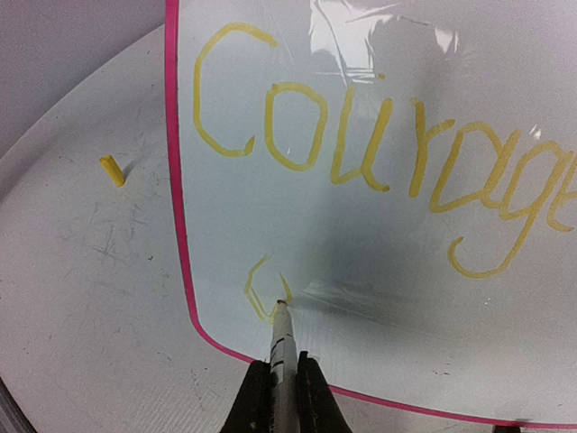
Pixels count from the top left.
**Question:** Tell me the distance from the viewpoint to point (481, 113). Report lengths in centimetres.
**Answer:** 7.7

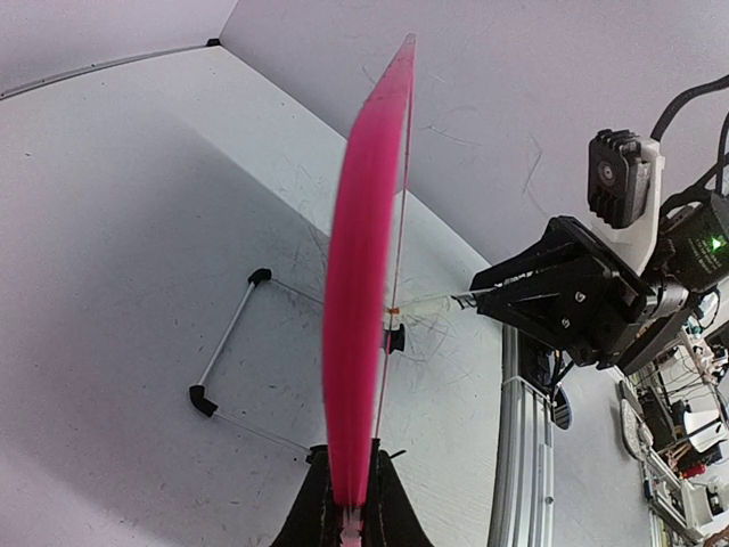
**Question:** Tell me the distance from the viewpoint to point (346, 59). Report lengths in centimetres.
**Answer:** 62.6

